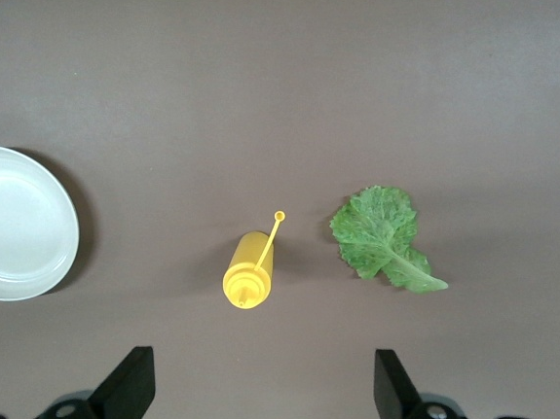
Q1. Looking at this frame, how far are the fingertips from the lettuce? Tell me briefly.
A1. The lettuce sits 13.7 inches from the gripper's fingertips.

